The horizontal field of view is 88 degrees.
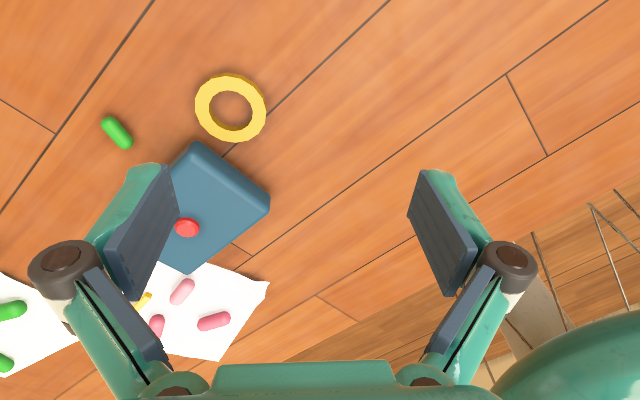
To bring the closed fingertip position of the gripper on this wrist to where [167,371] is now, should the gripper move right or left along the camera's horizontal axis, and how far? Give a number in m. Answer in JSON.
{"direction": "left", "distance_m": 0.024}

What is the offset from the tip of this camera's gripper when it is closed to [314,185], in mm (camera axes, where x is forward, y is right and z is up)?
(260, 3, 13)

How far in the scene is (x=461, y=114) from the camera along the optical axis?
1.150ft

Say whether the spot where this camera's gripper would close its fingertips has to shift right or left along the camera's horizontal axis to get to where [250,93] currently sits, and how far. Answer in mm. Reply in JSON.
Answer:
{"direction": "left", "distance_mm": 56}

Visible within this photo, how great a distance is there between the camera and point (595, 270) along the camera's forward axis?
1724 millimetres

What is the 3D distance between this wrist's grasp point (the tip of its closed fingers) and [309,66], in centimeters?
21.2

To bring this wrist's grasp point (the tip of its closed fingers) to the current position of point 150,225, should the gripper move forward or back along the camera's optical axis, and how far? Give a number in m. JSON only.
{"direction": "back", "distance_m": 0.027}

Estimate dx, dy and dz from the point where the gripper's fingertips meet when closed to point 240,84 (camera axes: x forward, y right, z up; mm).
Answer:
(170, -64, 102)

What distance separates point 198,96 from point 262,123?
0.06 m

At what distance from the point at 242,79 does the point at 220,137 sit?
6.5 centimetres

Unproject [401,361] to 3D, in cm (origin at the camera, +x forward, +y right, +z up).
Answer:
(221.8, 54.5, -107.9)

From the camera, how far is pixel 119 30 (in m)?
0.28

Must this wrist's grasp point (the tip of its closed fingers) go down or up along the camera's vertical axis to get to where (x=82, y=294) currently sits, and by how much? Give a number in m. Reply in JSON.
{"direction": "down", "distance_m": 0.027}

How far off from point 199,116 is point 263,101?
65 millimetres

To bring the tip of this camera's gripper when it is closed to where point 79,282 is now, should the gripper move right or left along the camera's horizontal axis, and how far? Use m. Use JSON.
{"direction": "left", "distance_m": 0.050}

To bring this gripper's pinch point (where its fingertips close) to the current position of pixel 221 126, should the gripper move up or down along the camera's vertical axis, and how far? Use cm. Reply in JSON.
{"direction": "up", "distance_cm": 7.0}

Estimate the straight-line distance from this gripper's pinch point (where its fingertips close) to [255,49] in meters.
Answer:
0.21

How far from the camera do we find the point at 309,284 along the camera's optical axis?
513 mm

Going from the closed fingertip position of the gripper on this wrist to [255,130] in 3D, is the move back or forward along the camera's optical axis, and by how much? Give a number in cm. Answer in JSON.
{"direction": "forward", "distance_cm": 20.0}

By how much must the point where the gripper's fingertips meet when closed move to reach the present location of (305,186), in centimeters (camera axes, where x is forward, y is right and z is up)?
(26.0, -0.8, 1.2)
